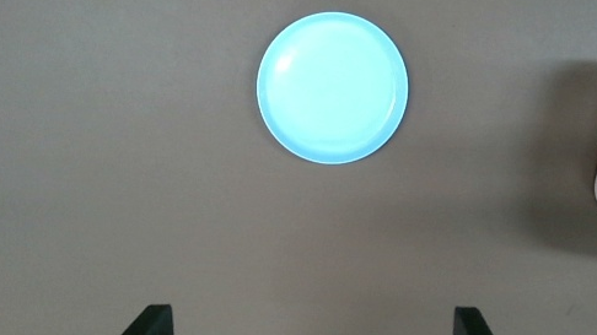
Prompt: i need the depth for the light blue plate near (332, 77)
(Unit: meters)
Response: Approx. 0.597 m.

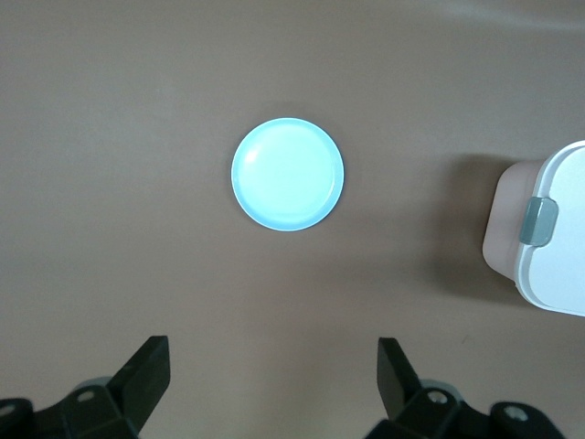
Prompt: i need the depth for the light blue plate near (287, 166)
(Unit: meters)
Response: Approx. 0.598 m.

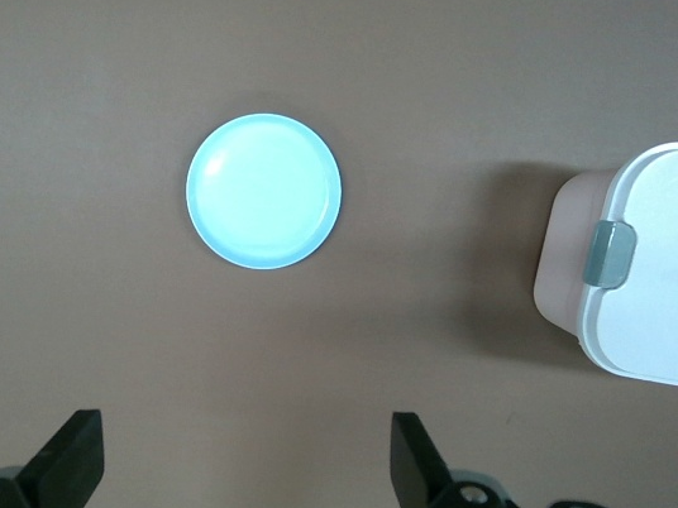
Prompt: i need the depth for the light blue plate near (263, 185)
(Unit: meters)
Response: Approx. 0.601 m.

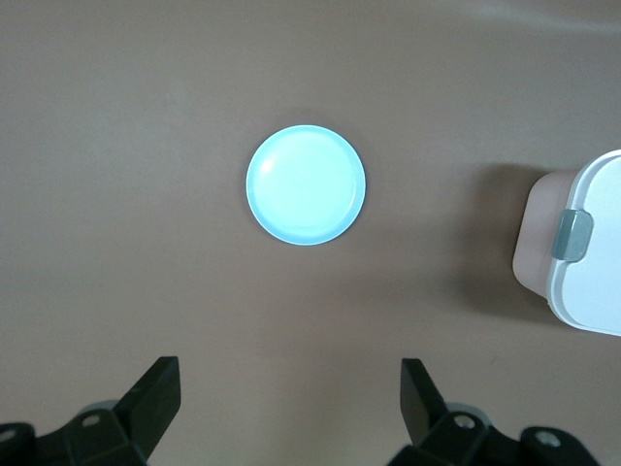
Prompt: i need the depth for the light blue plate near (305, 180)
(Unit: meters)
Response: Approx. 0.598 m.

